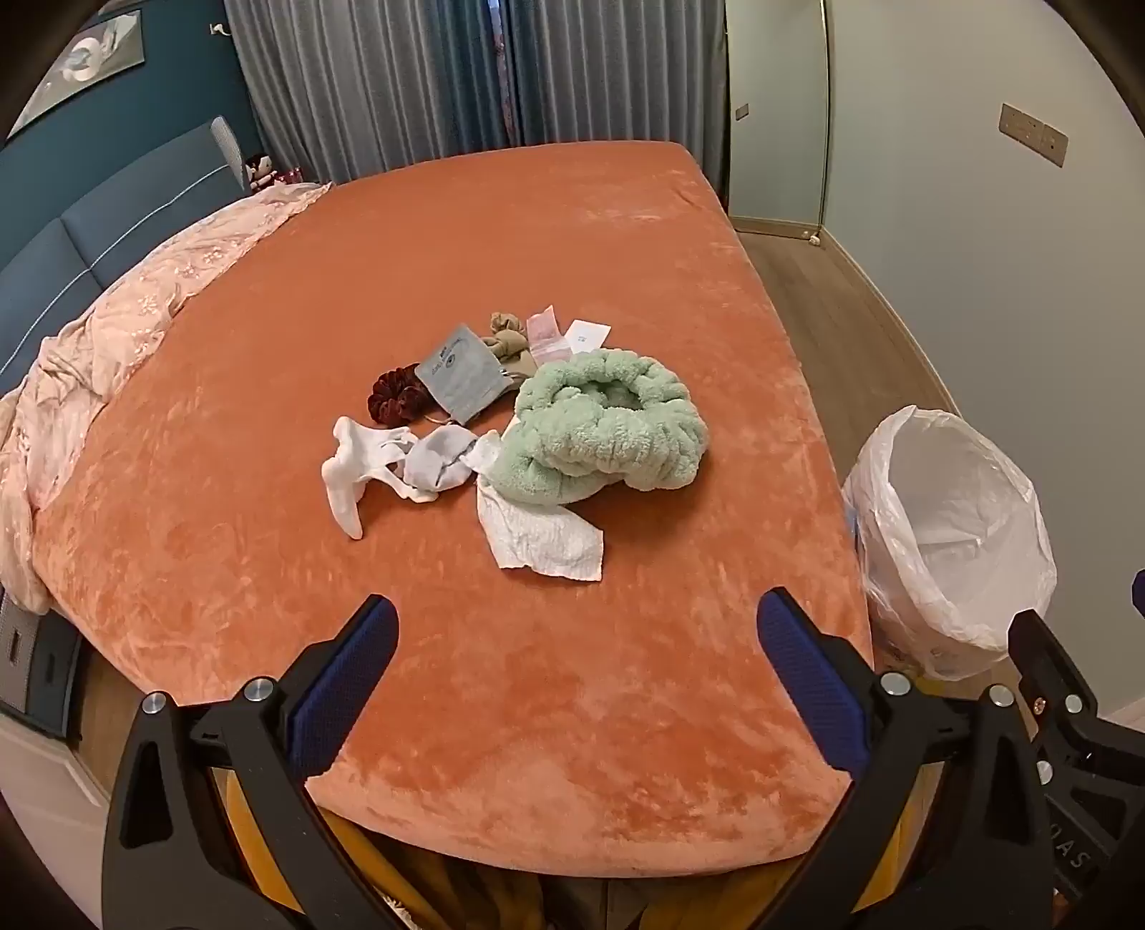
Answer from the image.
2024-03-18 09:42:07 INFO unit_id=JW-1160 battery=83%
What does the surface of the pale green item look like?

It has a fluffy, puckered texture.

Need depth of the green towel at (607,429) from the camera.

It's 278 mm away.

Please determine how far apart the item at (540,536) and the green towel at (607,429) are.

Best guess: 96 mm.

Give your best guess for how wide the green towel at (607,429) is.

Somewhere near 162 mm.

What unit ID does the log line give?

The log line gives the unit ID as JW-1160.

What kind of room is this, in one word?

Bedroom

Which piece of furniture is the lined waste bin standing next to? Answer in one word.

Bed

